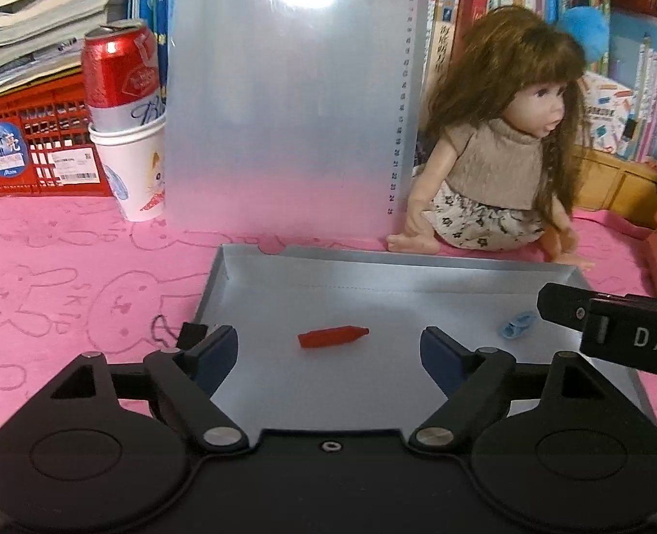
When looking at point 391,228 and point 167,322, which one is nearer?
point 167,322

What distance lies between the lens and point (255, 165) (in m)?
0.302

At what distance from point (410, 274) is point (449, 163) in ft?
0.394

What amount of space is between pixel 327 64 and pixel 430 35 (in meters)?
0.123

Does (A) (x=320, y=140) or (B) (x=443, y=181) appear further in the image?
(B) (x=443, y=181)

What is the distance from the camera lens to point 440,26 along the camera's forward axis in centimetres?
29.2

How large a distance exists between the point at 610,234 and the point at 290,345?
1.468ft

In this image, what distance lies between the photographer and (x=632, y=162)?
36.7 centimetres

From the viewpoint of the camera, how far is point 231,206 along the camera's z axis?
1.025ft

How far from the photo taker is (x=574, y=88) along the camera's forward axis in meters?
0.248

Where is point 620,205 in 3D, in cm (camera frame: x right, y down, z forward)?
(42.6, -8.2, 39.5)

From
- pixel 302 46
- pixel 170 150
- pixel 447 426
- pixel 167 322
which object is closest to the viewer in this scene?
pixel 447 426

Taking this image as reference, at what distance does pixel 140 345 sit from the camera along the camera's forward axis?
0.218m

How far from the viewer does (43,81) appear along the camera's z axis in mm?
238

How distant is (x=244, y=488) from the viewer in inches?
1.93

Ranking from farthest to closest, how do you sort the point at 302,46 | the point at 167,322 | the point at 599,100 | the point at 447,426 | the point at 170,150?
1. the point at 599,100
2. the point at 170,150
3. the point at 302,46
4. the point at 167,322
5. the point at 447,426

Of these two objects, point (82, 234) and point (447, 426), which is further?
point (82, 234)

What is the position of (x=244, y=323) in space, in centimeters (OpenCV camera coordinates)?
(-5.6, 3.8, 23.7)

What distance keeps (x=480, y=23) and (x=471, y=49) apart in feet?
0.097

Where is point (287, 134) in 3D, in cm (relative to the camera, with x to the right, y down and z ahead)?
(-3.5, -11.2, 29.3)

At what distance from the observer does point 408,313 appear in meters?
0.256

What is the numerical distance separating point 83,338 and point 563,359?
27.4 centimetres

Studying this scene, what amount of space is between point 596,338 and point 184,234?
311mm
